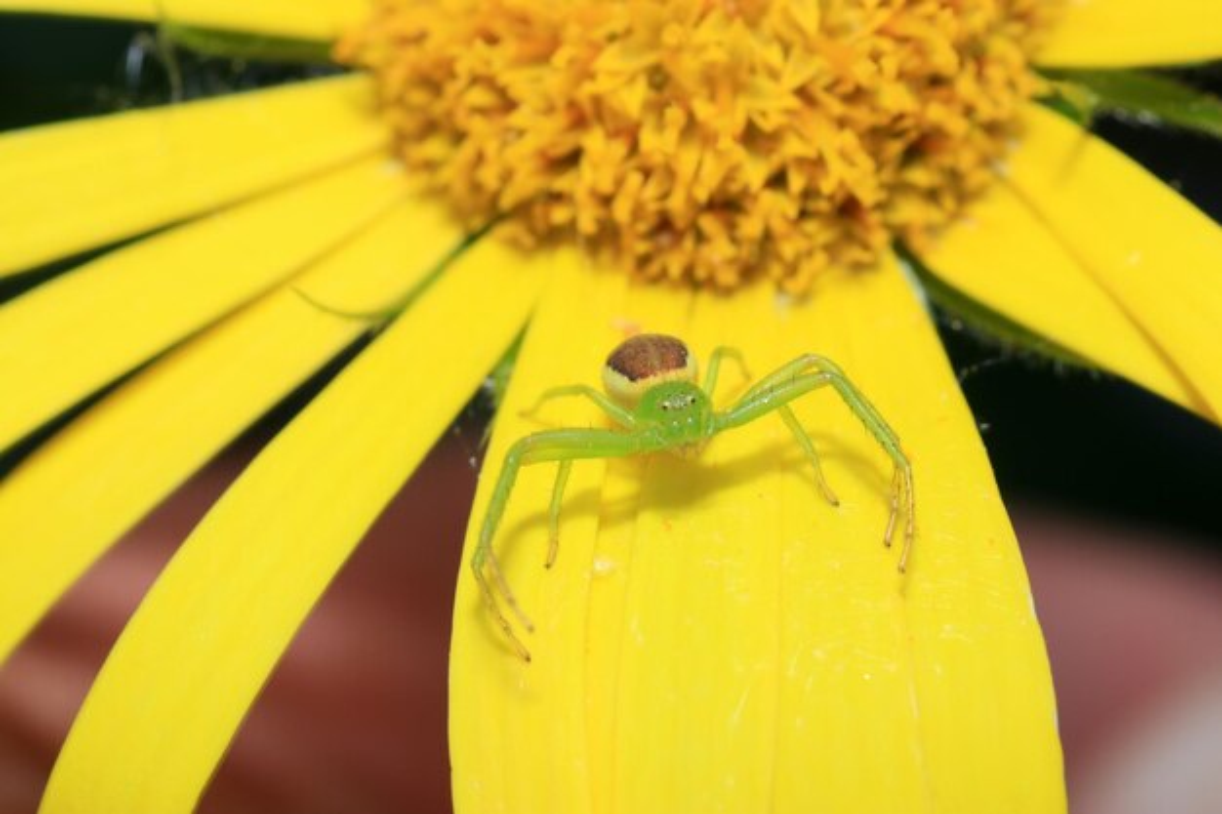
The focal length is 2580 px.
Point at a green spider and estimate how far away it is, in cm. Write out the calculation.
Position in the image: (674, 428)
Opposite edges: (498, 483), (857, 389)
Apparent span = sqrt((857 - 498)^2 + (483 - 389)^2) = 371 px
True span ≈ 1.2 cm
Distance = focal length * true span / apparent span = 2580 * 1.2 / 371 = 8.3 cm
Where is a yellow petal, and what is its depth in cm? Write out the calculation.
Position in the image: (1129, 243)
Opposite edges: (1031, 106), (1219, 414)
Apparent span = sqrt((1219 - 1031)^2 + (414 - 106)^2) = 361 px
True span ≈ 1.2 cm
Distance = focal length * true span / apparent span = 2580 * 1.2 / 361 = 8.6 cm
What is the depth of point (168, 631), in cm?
8.4
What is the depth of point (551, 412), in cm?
8.9
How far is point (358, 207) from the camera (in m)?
0.097
